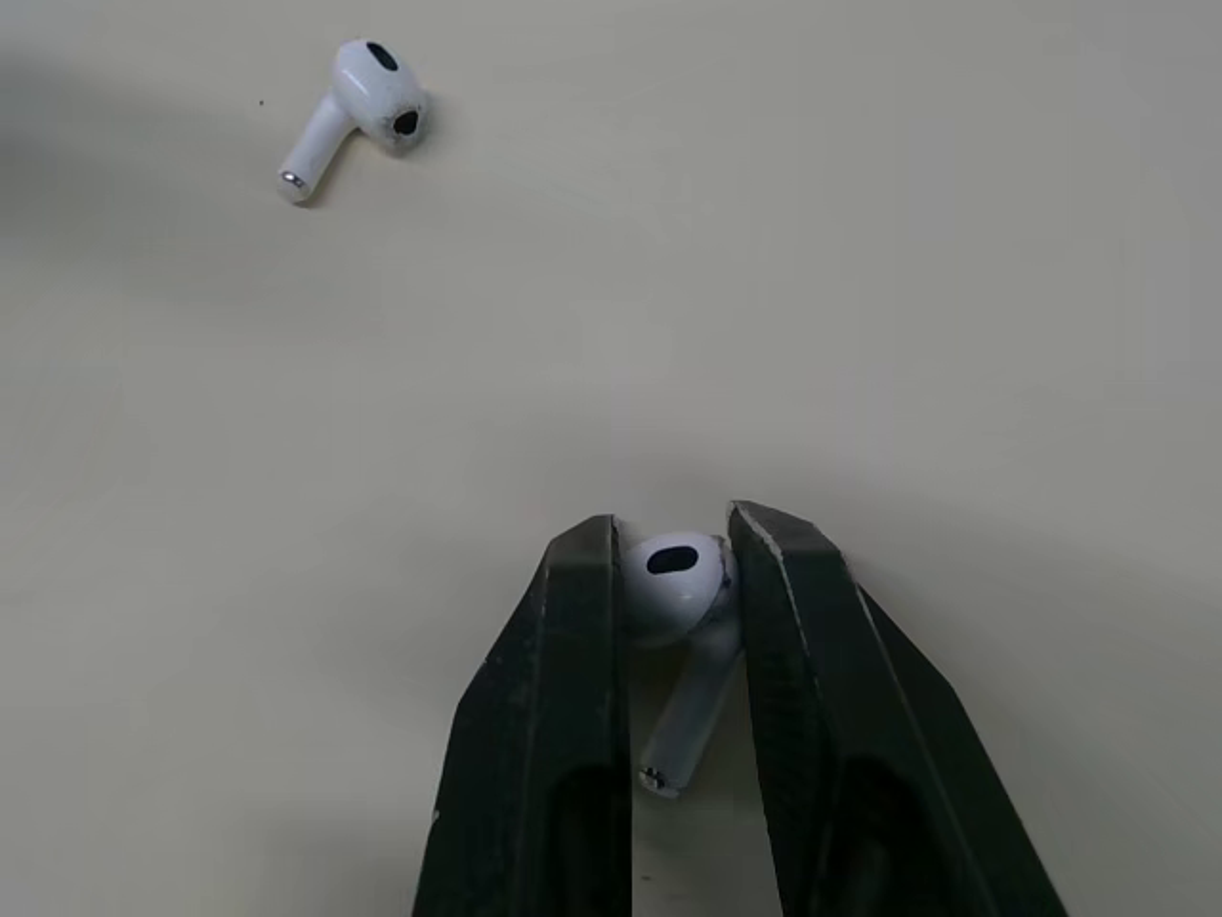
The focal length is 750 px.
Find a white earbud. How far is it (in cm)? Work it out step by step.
Location: (680, 577)
Endpoints: (676, 533), (694, 771)
Span in pixels = √((694 - 676)² + (771 - 533)²) = 239 px
Physical span ≈ 2.8 cm
Distance from the camera = focal length × physical span / span in pixels = 750 × 2.8 / 239 = 8.8 cm
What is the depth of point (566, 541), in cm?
8.2
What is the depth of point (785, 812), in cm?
6.9
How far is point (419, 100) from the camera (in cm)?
12.5
